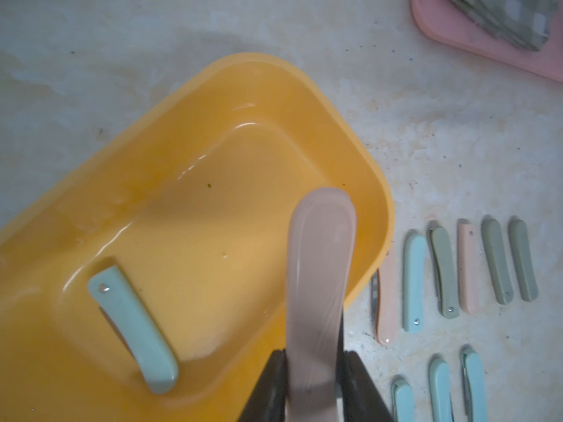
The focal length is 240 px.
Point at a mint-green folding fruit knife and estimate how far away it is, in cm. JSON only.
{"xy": [132, 325], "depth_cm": 17.0}
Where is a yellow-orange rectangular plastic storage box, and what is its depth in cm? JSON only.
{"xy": [180, 120], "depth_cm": 15.4}
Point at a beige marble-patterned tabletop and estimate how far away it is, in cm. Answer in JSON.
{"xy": [454, 146], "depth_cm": 28.2}
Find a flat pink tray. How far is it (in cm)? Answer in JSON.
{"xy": [473, 44], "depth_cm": 28.2}
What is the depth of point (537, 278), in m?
0.32
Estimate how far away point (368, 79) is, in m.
0.25
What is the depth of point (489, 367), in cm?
29.2
